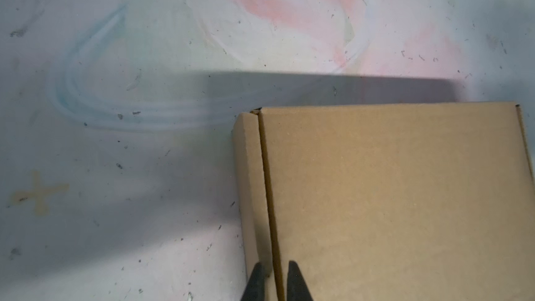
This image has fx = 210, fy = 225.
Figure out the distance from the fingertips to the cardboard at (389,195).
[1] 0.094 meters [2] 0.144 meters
1
